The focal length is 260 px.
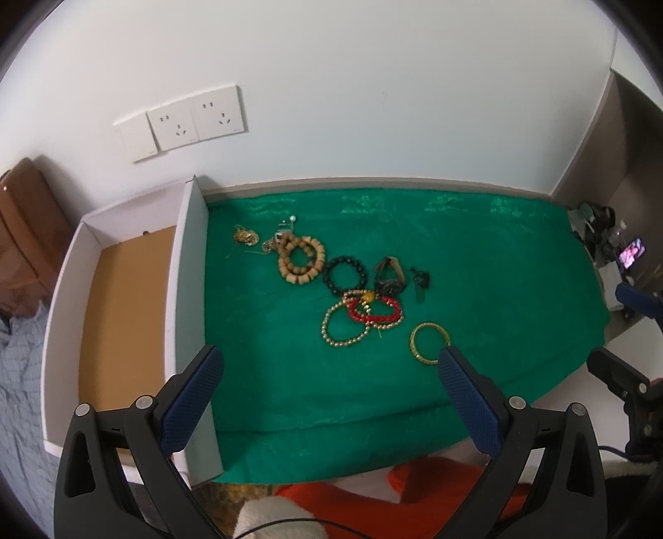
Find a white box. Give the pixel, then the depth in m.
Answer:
[189, 265], 0.341 m

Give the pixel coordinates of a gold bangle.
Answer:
(430, 343)

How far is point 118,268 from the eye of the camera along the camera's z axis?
404 millimetres

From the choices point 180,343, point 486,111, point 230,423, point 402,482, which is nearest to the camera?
point 180,343

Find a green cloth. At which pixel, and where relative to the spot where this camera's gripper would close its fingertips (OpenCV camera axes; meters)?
(477, 265), offset (0.292, -0.052, 0.316)

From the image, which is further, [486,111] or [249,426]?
[486,111]

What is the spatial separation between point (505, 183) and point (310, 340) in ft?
2.077

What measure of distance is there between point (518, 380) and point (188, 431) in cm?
47.1

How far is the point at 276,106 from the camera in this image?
351 millimetres

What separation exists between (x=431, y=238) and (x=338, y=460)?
0.421m

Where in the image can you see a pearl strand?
(342, 332)

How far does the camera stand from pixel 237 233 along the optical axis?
0.456 metres

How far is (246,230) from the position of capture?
0.462m

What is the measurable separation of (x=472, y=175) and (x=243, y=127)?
510mm

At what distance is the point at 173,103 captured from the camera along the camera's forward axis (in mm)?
292

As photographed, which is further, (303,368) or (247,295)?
(247,295)

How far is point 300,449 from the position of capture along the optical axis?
0.900 ft

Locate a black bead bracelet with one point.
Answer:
(345, 276)

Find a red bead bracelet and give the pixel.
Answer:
(374, 312)

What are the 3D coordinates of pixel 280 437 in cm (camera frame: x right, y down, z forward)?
(-6.4, 21.2, 28.1)

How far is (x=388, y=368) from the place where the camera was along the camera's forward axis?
34.0 centimetres

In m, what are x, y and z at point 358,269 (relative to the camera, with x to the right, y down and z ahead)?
(0.048, -0.009, 0.424)

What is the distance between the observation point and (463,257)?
456 mm
